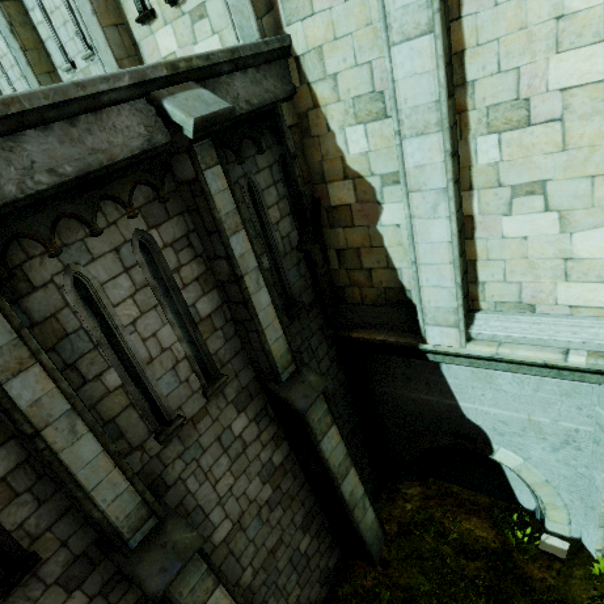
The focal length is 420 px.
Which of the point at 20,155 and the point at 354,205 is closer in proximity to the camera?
the point at 20,155

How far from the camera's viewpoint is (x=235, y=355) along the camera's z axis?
6.79m

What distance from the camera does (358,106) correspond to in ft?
22.5

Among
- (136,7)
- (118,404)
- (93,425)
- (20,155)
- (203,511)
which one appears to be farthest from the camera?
(136,7)

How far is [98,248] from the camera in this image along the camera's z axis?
4.95 meters

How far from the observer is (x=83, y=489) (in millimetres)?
4366

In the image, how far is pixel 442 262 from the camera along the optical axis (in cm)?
666

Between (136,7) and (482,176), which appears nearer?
(482,176)

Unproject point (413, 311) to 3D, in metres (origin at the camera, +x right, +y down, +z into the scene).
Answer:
(2.04, 0.20, 7.79)

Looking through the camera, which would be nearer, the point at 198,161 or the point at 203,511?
the point at 198,161

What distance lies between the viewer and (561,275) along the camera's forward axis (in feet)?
20.5

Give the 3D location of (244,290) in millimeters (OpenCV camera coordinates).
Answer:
(-861, -153, 6202)

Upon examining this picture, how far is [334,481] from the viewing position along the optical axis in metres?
7.59

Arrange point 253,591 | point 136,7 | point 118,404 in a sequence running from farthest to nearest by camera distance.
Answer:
point 136,7, point 253,591, point 118,404

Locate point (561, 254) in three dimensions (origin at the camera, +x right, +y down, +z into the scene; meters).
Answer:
(3.68, -0.64, 6.13)

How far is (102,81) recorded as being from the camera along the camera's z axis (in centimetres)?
457

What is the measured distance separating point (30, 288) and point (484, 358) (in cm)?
659

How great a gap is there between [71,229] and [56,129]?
1019mm

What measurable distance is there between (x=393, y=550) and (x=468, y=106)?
27.8 ft

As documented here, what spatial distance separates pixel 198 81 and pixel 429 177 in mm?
3401

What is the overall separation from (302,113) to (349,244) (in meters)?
2.41

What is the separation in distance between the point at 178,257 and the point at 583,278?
18.8ft

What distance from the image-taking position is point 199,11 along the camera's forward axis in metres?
7.71
